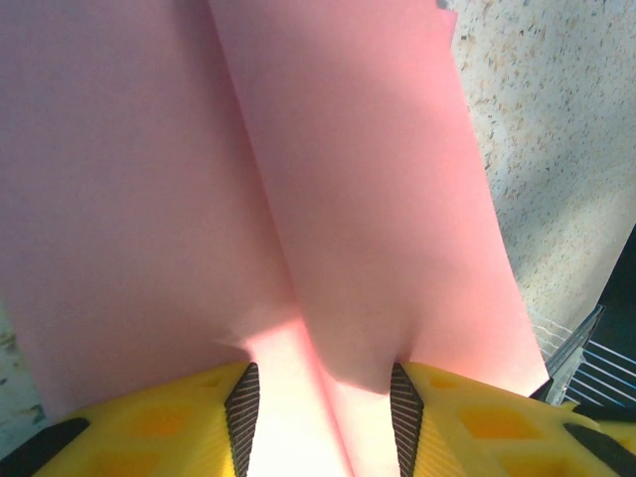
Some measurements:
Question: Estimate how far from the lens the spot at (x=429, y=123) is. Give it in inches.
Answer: about 3.6 in

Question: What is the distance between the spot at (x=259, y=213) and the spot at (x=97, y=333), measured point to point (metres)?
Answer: about 0.035 m

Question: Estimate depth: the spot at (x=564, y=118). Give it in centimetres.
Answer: about 17.1 cm

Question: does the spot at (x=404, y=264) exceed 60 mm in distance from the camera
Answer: yes

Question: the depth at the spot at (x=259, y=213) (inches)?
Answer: about 3.0 in

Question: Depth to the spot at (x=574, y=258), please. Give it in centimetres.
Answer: about 30.4 cm

